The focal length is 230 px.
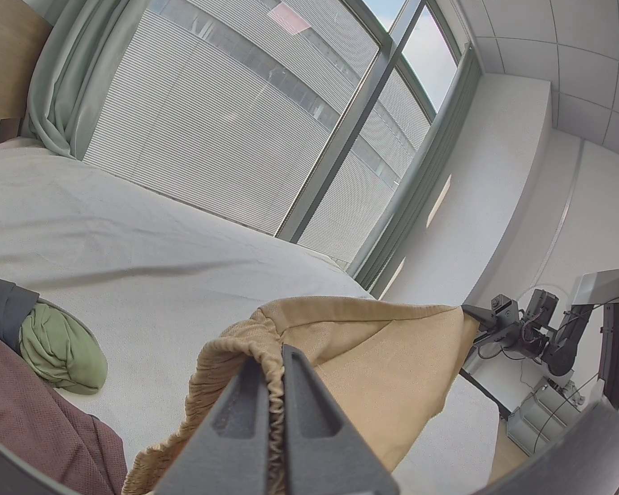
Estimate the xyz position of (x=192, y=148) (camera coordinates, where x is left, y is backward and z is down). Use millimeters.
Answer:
(596, -1037, -510)

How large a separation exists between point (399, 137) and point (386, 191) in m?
0.466

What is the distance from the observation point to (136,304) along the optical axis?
0.345m

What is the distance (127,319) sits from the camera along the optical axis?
0.309m

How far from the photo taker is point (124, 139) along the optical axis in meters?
0.809

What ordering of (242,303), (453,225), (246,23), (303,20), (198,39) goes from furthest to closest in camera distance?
(453,225) → (303,20) → (246,23) → (198,39) → (242,303)

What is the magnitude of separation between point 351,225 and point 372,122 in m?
0.794

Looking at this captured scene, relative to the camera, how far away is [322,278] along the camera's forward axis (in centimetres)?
119.2

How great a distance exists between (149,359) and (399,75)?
86.12 inches

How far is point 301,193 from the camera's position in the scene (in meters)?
1.571

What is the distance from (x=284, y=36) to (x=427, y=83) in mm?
1458

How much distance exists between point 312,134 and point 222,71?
27.03 inches

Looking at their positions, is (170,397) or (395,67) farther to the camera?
(395,67)

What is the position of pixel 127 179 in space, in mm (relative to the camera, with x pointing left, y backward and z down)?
(894, -899, -329)

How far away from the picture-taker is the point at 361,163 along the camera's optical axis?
1631 millimetres

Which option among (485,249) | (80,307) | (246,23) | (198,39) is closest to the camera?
(80,307)

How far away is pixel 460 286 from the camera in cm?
182.4

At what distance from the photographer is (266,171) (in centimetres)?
135.8

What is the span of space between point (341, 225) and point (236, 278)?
124.9cm

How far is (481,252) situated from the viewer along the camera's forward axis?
1766 millimetres

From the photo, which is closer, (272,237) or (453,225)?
(272,237)

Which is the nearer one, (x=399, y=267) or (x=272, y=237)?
(x=272, y=237)

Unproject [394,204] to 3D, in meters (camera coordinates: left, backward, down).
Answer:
(-0.718, -1.902, -0.352)
